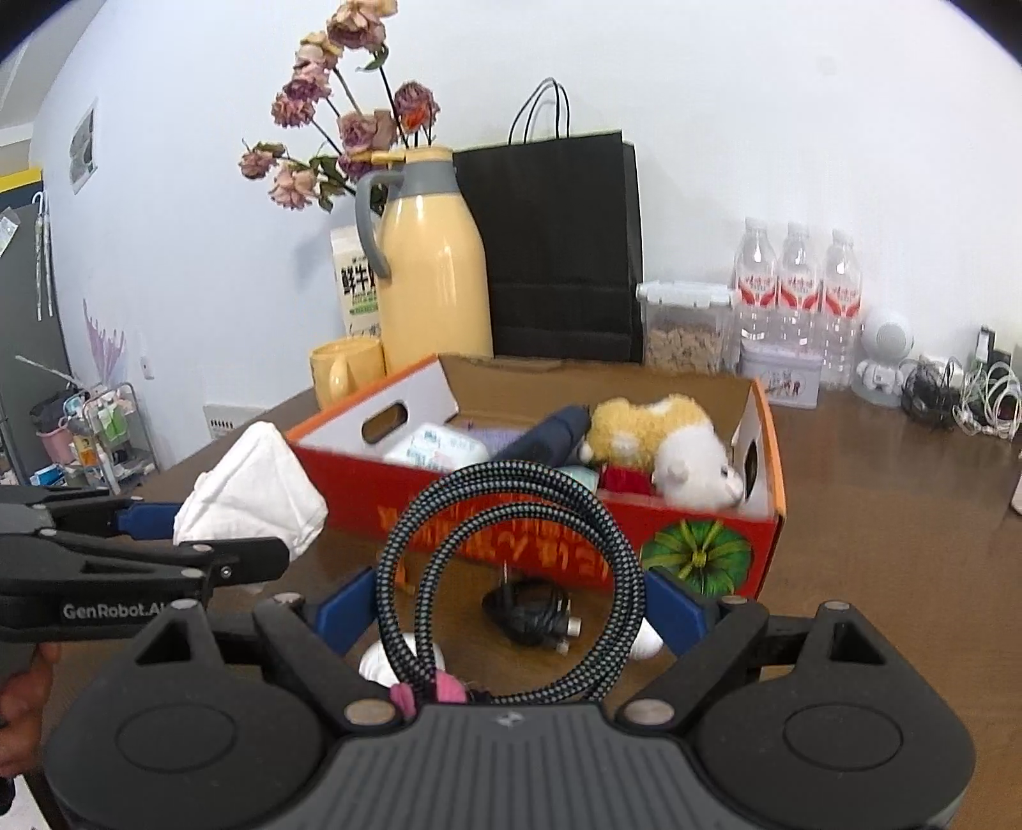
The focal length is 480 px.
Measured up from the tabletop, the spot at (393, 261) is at 17.9 cm.
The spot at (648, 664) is 0.0 cm above the tabletop.
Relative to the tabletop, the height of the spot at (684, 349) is 5.7 cm.
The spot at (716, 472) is 4.0 cm above the tabletop.
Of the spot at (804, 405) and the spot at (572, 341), the spot at (572, 341) is higher.
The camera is 19.3 cm above the tabletop.
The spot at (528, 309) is 9.3 cm above the tabletop.
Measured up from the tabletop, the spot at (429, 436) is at 5.8 cm.
